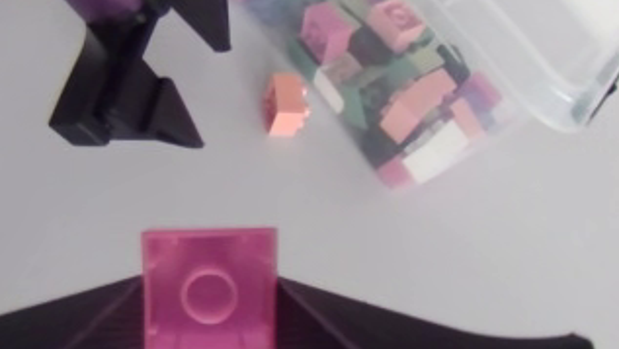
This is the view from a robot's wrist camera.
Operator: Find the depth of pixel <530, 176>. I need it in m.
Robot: 0.370 m.
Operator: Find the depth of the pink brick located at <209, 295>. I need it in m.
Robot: 0.094 m.
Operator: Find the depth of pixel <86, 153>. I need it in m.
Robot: 0.270 m.
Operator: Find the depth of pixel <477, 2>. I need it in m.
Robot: 0.193 m.
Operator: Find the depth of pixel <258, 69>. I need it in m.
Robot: 0.332 m.
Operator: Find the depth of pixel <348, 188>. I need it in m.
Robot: 0.312 m.
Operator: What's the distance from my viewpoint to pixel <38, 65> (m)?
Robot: 0.284 m.
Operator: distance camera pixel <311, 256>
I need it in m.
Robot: 0.285 m.
